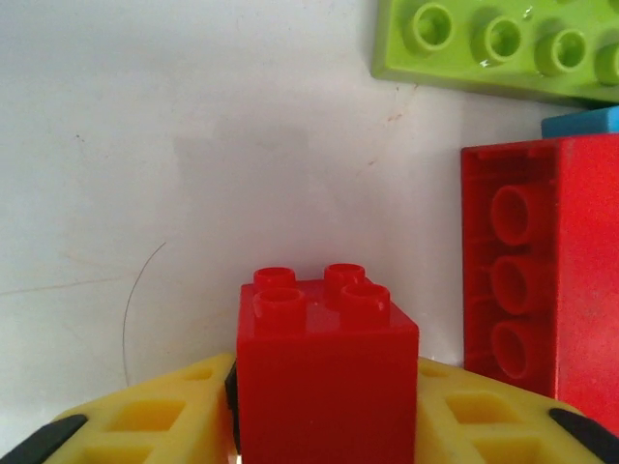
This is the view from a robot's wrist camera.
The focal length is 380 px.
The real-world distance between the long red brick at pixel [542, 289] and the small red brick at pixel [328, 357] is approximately 4.4 cm.
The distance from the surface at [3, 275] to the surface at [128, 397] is 4.1 cm.
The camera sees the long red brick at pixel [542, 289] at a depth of 7.4 cm.
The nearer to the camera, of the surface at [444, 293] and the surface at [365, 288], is the surface at [365, 288].
